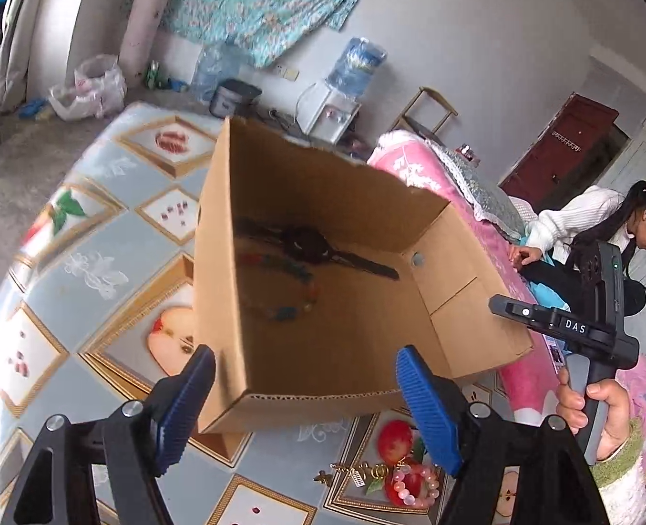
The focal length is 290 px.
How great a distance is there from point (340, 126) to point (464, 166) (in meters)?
1.299

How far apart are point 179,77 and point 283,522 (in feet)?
7.178

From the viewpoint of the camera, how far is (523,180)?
249.0cm

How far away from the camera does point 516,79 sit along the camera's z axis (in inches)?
71.88

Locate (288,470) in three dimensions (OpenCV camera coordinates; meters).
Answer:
(-0.024, 0.155, 0.178)

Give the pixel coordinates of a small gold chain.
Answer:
(353, 474)

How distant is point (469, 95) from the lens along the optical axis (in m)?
1.974

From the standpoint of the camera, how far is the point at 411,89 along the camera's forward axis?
192.8 cm

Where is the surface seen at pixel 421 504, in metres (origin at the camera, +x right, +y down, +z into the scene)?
(0.101, 0.230, 0.199)

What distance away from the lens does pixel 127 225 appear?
0.236 meters

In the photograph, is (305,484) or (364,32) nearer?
(305,484)

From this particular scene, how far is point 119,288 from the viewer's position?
19.7cm

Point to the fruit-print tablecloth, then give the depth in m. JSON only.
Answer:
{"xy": [64, 271], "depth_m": 0.174}

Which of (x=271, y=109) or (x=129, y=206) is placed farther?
(x=271, y=109)

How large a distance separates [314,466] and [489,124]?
295.4 centimetres

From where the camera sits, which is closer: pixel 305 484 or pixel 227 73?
pixel 305 484

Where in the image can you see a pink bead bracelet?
(415,486)

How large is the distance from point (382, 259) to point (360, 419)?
0.226 meters

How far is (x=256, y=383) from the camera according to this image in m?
0.211

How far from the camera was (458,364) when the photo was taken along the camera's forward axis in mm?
326
